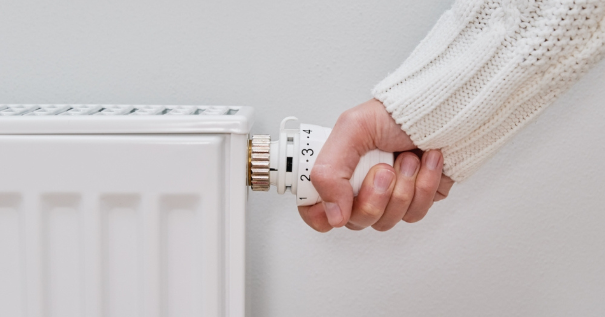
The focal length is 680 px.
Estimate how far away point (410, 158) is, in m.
0.461
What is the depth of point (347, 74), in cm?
56.4
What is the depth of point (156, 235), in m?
0.430
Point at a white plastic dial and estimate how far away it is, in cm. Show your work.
Position in the image: (304, 158)
Edge pixels: (270, 159), (391, 165)
Size in pixels = √((391 - 270)² + (165 - 159)²) = 121 px
Real size ≈ 8.0 cm
Depth = focal length · real size / size in pixels = 680 · 8.0 / 121 = 45.0 cm
